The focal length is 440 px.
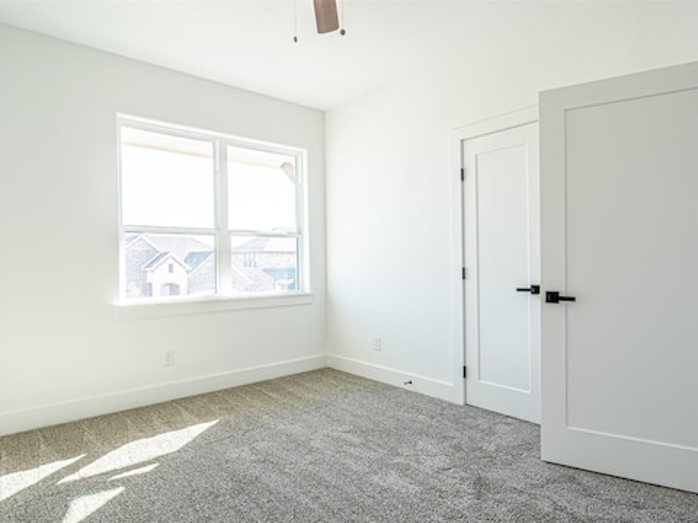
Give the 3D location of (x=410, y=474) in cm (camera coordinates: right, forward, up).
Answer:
(33, 244, -116)

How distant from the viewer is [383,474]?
2.44 m

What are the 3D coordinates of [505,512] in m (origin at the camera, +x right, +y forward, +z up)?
(0.72, 2.07, -1.15)

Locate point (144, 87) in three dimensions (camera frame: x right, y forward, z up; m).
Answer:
(-1.68, 3.59, 1.43)

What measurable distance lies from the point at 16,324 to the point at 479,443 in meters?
3.20

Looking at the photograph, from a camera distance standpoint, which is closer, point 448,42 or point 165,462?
point 165,462

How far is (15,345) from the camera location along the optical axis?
118 inches

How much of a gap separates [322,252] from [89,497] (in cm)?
316

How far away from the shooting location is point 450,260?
3.71m

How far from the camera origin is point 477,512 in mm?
2070

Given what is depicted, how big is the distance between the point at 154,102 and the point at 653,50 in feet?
11.6

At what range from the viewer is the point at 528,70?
10.4 feet

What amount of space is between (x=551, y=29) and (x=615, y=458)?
2.69 meters

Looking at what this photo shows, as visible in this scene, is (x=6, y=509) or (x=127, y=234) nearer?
(x=6, y=509)

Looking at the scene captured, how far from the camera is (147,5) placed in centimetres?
280

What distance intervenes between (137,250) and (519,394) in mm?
3189

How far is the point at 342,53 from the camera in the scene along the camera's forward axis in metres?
3.49

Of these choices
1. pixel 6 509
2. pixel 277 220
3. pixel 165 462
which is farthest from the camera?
pixel 277 220

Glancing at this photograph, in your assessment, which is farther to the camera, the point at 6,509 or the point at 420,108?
the point at 420,108

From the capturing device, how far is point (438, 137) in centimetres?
376

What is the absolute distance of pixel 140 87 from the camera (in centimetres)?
357

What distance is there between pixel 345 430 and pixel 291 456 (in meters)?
0.52

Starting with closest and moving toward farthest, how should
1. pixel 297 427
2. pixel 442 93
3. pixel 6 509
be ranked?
pixel 6 509, pixel 297 427, pixel 442 93
